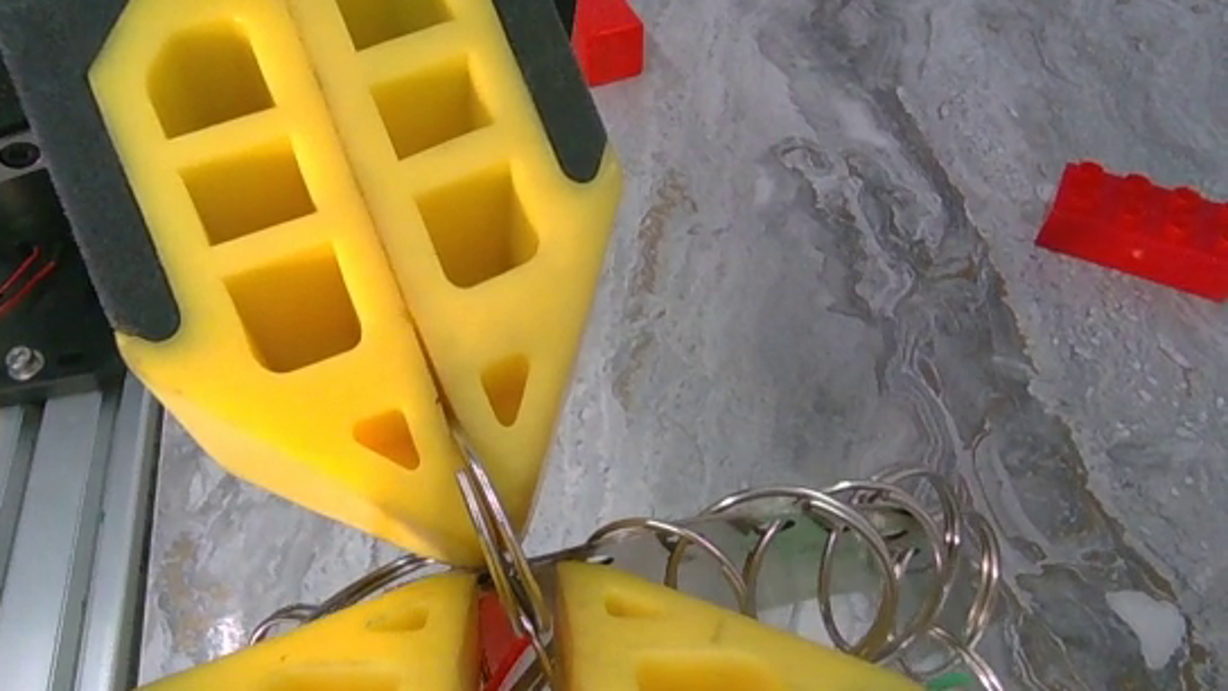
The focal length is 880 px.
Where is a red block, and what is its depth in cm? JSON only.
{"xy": [1129, 224], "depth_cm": 32.0}
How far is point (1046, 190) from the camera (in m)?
0.36
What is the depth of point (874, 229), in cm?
35.6
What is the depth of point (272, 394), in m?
0.08
